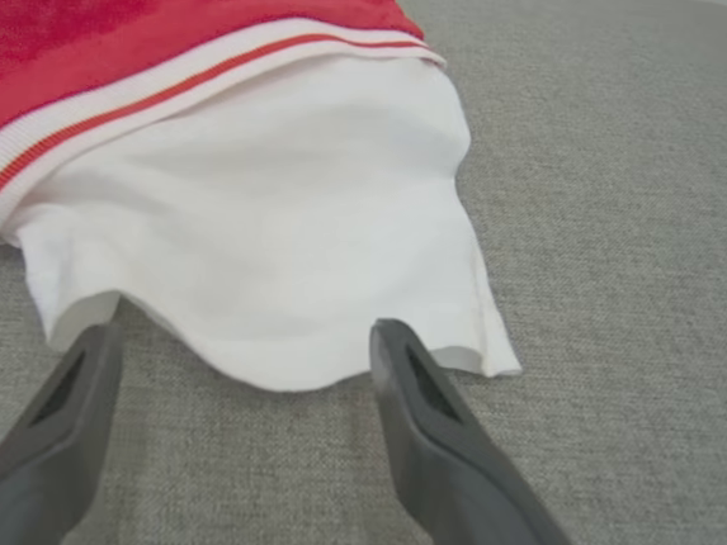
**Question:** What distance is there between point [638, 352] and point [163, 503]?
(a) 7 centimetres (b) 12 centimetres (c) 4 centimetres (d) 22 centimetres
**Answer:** b

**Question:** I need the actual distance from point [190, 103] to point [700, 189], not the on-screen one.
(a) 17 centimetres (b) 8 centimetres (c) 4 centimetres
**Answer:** a

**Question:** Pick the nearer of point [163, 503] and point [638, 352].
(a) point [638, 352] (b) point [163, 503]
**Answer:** b

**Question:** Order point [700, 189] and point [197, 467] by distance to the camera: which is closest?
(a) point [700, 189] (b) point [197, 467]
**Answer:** b

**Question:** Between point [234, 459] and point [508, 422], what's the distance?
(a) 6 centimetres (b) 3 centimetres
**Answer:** a

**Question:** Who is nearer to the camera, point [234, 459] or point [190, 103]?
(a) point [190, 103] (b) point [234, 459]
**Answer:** b

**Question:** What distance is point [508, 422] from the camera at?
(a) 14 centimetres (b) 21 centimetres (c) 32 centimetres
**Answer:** a

